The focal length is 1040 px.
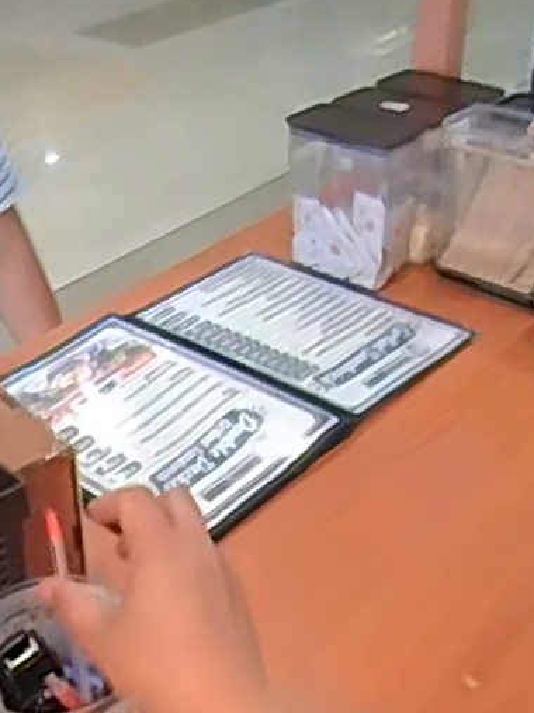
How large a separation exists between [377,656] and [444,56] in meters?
0.839

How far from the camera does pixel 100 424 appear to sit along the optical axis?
38.22 inches

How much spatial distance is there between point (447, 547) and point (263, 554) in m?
0.142

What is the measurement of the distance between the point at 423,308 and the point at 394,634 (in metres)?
0.508

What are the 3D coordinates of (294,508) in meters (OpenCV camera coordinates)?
(0.022, 0.125, 0.873)

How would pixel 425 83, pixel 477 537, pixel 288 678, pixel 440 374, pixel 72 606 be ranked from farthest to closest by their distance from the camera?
pixel 425 83 > pixel 440 374 > pixel 477 537 > pixel 288 678 > pixel 72 606

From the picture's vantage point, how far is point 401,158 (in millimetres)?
1202

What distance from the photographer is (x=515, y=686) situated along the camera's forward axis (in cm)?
73.1

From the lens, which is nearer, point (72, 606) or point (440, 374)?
point (72, 606)

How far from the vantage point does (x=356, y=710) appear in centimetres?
72.0

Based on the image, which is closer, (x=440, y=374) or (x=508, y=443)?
(x=508, y=443)

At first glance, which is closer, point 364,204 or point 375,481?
point 375,481

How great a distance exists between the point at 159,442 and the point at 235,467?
79 mm

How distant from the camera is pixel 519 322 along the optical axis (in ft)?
3.761

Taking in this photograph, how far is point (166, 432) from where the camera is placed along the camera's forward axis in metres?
0.957

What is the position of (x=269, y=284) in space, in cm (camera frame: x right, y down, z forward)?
(0.2, -8.4, 122.1)

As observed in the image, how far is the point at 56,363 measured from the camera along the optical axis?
3.427 ft

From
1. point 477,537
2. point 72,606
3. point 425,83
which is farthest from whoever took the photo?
point 425,83

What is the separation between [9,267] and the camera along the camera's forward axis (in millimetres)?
1346

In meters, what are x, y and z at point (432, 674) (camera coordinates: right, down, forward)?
(0.113, 0.219, 0.740)

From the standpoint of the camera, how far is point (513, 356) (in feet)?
3.632

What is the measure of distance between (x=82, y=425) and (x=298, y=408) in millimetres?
203

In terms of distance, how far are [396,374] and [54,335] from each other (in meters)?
0.573
